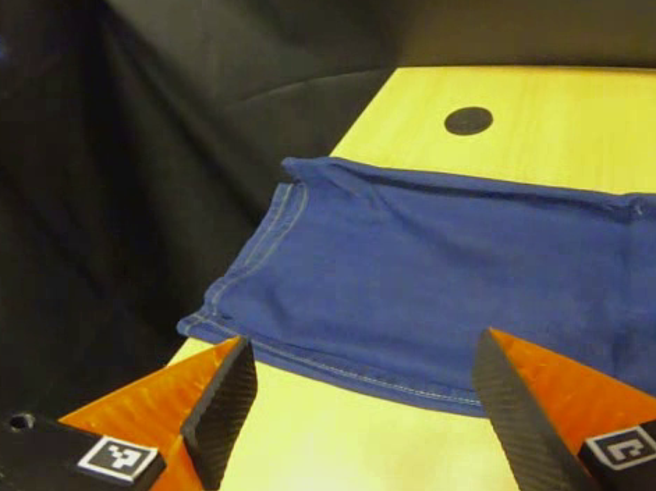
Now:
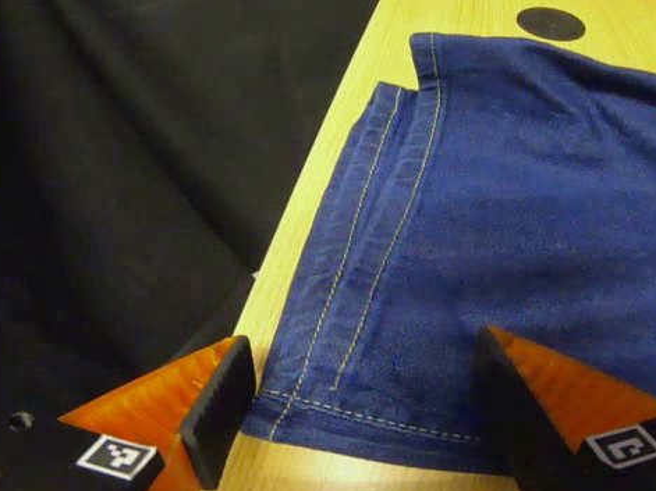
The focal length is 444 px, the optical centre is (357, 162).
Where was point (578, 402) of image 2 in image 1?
on the gripper
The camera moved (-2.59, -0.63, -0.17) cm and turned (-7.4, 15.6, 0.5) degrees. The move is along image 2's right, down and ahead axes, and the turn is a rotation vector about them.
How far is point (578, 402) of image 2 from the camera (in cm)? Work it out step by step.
In image 1: it moves with the camera, so can't triangulate
Depth by eye ≈ 8.0 cm
